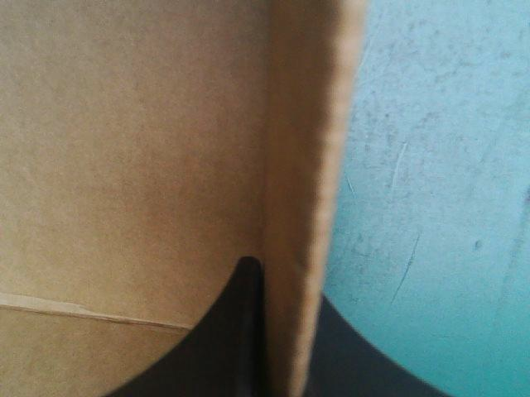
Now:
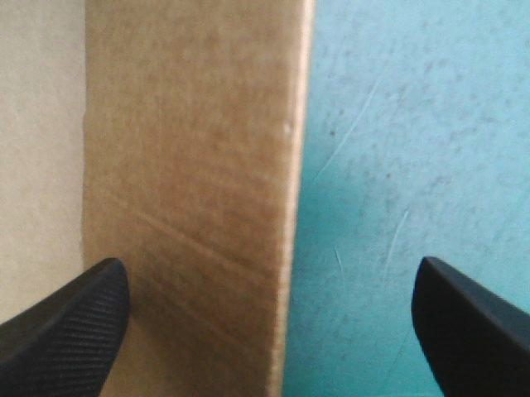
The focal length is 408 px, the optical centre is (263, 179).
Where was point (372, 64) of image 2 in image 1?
[366, 27]
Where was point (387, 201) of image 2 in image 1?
[388, 136]
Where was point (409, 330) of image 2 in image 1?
[416, 243]
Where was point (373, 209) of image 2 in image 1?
[377, 144]
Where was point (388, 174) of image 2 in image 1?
[387, 114]
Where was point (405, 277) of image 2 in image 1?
[408, 199]
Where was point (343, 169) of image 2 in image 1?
[350, 113]
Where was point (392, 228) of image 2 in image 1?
[394, 158]
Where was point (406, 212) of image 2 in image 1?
[404, 145]
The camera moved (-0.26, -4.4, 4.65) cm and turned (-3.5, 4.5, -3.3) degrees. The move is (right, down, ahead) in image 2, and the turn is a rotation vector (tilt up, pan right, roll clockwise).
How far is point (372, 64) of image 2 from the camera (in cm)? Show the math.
In image 1: (366, 27)
Lens distortion: small
Corrected for the turn = (366, 27) rotated by (3.5, -4.5, 3.3) degrees = (344, 6)
Parallax in y = 6 - 64 = -58 px
Pixels from centre = 6 - 179 = -173 px
Depth = (focal length * move down - pixels from centre * move ahead) / parallax = (408 * (-4.4) - (-173) * 4.65) / (-58) = (-1795.2 - (-804.45)) / (-58) = -990.75 / (-58) = 17.1 cm
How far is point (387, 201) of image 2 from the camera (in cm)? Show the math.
In image 1: (388, 136)
Lens distortion: small
Corrected for the turn = (388, 136) rotated by (3.5, -4.5, 3.3) degrees = (357, 118)
Parallax in y = 118 - 201 = -83 px
Pixels from centre = 118 - 179 = -61 px
Depth = (focal length * move down - pixels from centre * move ahead) / parallax = (408 * (-4.4) - (-61) * 4.65) / (-83) = (-1795.2 - (-283.65)) / (-83) = -1511.55 / (-83) = 18.2 cm
